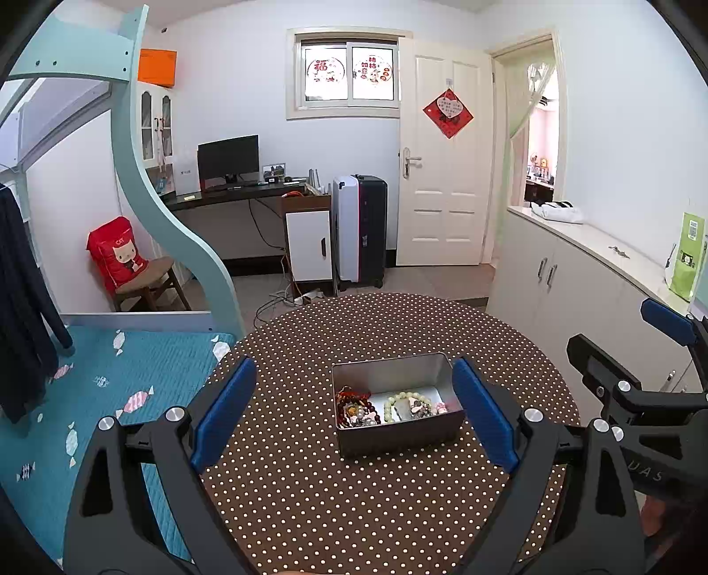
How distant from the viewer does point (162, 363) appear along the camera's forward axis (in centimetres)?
72.1

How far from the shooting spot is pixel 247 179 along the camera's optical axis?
1.927 m

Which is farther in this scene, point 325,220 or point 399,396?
point 325,220

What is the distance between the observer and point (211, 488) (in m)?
0.210

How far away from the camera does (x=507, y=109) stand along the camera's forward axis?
5.648ft

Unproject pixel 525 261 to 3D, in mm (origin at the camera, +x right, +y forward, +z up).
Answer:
(818, 1116, 115)

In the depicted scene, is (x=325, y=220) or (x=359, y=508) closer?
(x=359, y=508)

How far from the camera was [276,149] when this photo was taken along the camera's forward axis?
1884 millimetres

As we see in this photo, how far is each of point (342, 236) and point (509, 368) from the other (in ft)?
5.116

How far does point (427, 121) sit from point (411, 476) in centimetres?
221.2

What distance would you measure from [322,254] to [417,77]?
5.172 feet

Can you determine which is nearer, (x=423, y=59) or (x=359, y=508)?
(x=359, y=508)

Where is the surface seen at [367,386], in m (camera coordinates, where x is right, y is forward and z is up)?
(0.016, 0.335, -0.131)

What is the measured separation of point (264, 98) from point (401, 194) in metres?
1.371

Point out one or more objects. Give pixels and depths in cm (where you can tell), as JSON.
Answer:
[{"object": "dark red bead bracelet", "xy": [354, 409]}, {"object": "pale green bead bracelet", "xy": [407, 405]}, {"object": "round table", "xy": [398, 327], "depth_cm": 48.9}]

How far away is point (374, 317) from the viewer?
1.710 feet

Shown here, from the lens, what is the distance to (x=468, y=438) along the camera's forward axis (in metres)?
0.278

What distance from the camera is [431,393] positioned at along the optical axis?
345mm
